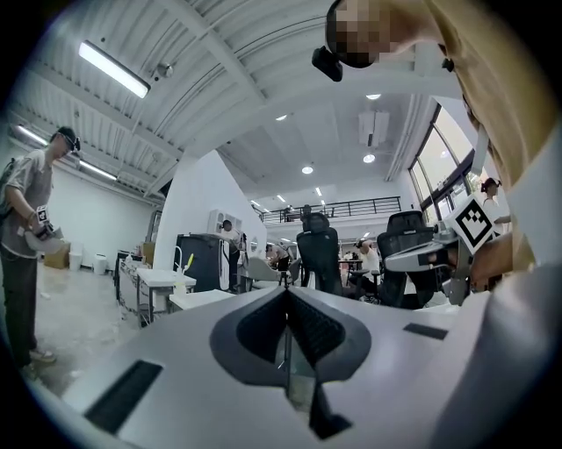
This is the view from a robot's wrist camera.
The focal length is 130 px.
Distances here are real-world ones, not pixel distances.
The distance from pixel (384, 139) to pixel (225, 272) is 6.25 m.
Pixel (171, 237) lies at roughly 1.59 m from the camera.
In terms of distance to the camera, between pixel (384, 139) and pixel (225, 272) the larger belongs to pixel (384, 139).
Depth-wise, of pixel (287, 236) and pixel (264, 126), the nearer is pixel (264, 126).
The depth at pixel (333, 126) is 4.07 m.
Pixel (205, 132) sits 1.64 m from the camera.
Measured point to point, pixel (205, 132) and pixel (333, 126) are 4.46 m apart.
